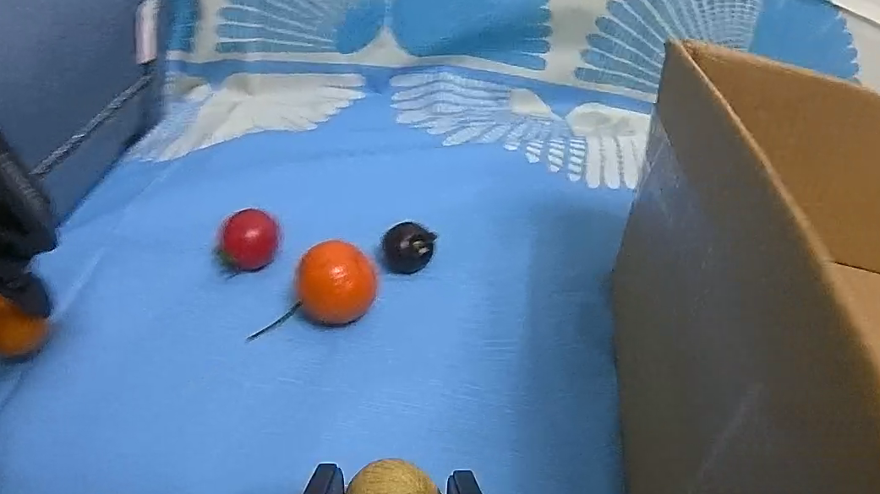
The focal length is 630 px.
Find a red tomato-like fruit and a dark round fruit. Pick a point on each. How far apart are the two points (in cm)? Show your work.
Red tomato-like fruit: pixel (251, 240), depth ≈ 31.6 cm
Dark round fruit: pixel (409, 248), depth ≈ 31.9 cm
Difference across the image ≈ 8.1 cm
Depth difference = 31.9 − 31.6 = 0.3 cm
Distance = √(difference across the image² + depth difference²) = √(8.1² + 0.3²) = 8.1 cm
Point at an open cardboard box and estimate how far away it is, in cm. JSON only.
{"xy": [784, 293], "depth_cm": 13.2}
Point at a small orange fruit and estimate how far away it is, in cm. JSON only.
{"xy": [337, 282], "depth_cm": 28.3}
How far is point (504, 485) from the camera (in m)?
0.235
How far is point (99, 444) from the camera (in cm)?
24.2
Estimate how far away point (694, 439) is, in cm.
17.5
